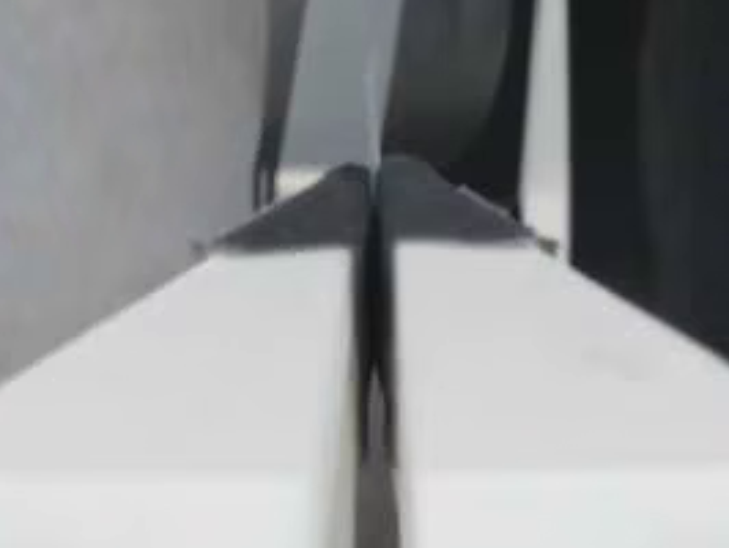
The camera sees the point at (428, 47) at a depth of 347 millimetres.
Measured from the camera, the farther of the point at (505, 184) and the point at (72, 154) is the point at (72, 154).
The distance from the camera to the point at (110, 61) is 408 millimetres.
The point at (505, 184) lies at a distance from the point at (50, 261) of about 118 millimetres.
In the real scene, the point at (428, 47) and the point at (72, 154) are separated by 104 millimetres, point to point.
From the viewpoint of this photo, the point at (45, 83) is 413 millimetres away.
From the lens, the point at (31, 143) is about 412 millimetres away.
